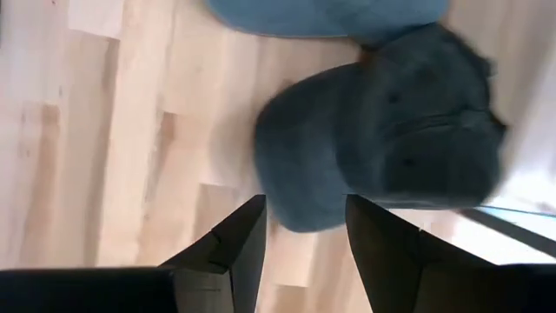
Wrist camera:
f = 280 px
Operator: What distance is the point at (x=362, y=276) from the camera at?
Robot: About 8.9 centimeters
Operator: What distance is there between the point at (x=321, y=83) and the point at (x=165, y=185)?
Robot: About 17.8 centimeters
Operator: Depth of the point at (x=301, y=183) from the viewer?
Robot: About 25.2 centimeters
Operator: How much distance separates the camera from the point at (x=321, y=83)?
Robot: About 26.1 centimeters
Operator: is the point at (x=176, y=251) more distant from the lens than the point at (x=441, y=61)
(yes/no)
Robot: Yes
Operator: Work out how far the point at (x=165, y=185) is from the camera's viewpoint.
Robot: About 27.2 centimeters
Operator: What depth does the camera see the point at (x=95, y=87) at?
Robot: About 24.9 centimeters
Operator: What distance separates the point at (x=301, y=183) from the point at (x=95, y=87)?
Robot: About 20.5 centimeters
